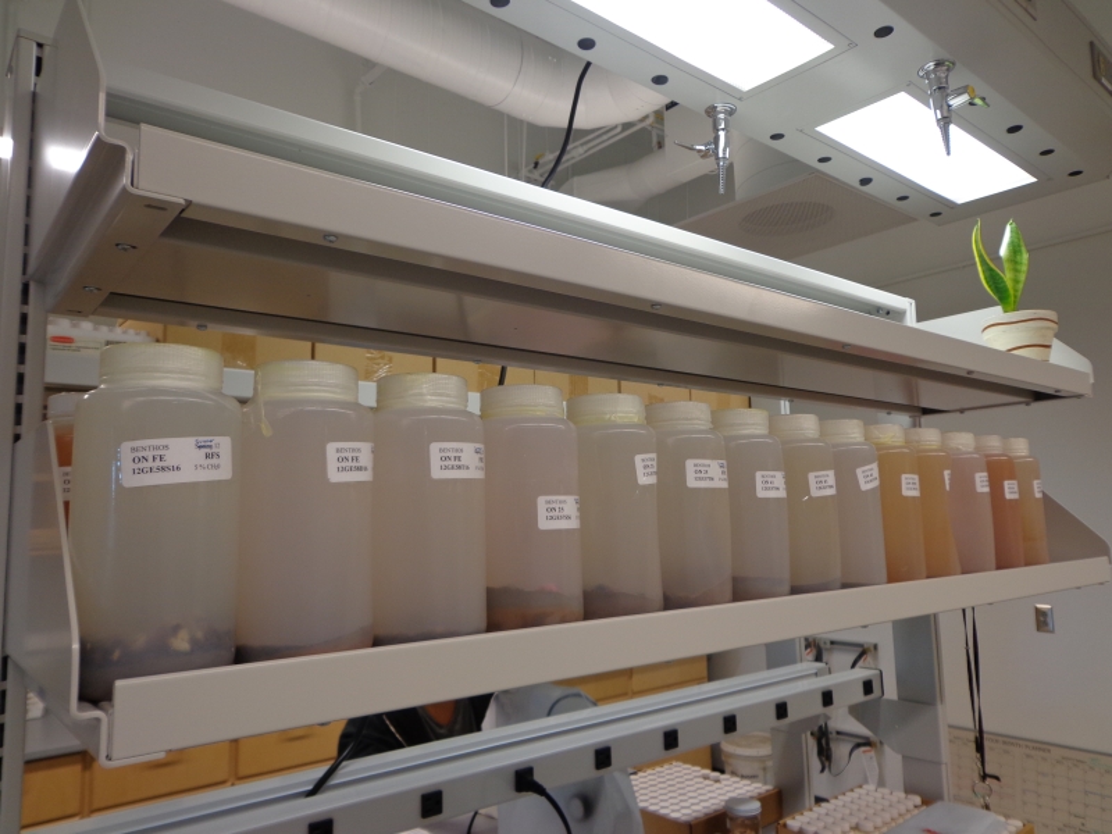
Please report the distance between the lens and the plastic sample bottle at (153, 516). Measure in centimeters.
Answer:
58.9 cm
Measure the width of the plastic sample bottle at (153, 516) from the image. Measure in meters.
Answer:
0.098 m
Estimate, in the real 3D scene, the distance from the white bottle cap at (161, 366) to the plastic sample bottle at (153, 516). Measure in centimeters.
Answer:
8.9 cm
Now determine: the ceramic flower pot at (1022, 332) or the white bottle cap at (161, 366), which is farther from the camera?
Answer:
the ceramic flower pot
